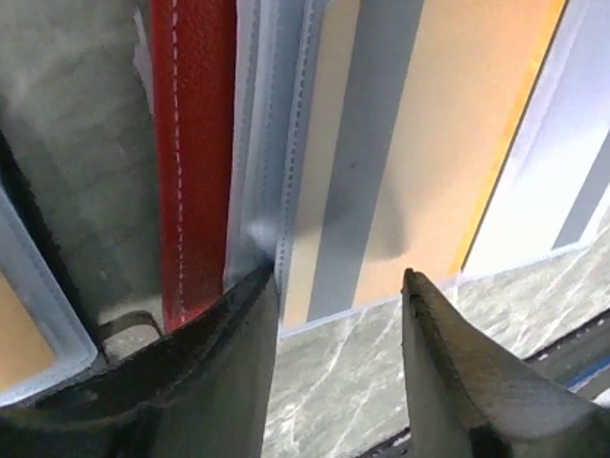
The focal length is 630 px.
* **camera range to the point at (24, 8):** 9.2 cm
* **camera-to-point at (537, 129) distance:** 14.9 cm
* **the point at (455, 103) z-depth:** 13.1 cm
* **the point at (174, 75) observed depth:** 10.6 cm
